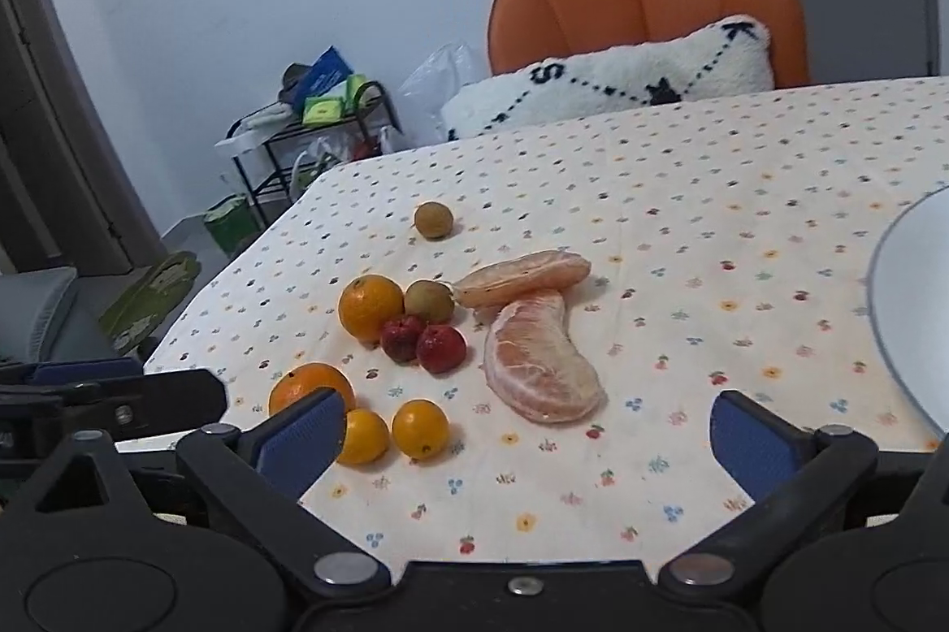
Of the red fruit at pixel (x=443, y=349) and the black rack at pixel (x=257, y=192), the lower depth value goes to the red fruit.
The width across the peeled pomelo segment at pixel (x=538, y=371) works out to 4.3 cm.
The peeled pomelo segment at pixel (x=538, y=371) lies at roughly 26.0 cm from the camera.
